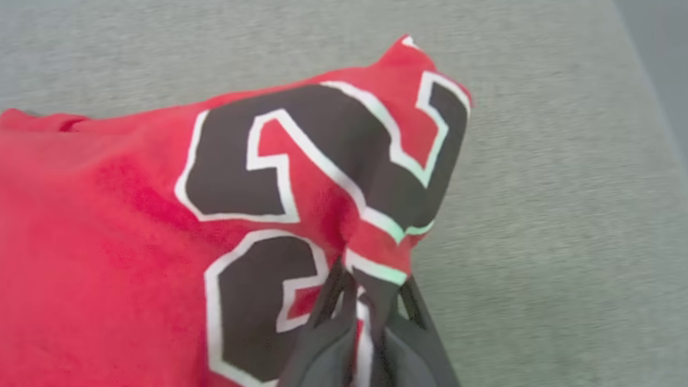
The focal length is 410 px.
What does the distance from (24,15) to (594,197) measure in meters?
0.339

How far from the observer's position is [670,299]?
176mm

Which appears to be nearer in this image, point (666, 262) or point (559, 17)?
point (666, 262)

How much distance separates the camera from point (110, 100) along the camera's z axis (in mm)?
222

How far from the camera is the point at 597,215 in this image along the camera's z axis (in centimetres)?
19.4

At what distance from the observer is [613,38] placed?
243 millimetres

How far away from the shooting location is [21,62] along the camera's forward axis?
0.781 feet

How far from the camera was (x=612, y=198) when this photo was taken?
0.198 meters

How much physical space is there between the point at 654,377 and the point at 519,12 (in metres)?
0.210

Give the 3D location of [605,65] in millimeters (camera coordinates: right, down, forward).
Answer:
(151, -74, 233)

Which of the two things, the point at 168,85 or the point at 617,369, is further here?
the point at 168,85

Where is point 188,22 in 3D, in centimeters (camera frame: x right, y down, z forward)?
(-8.9, -9.8, 24.6)

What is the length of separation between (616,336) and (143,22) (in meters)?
0.296

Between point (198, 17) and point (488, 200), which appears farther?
point (198, 17)

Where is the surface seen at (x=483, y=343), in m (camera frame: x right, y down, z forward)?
(0.061, 0.066, 0.172)

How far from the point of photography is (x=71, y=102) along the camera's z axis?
223 millimetres

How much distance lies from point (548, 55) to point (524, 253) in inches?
4.81

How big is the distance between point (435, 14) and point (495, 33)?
0.122 ft

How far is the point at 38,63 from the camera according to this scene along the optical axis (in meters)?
0.237

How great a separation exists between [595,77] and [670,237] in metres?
0.097

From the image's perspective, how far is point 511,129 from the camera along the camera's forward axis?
213 millimetres
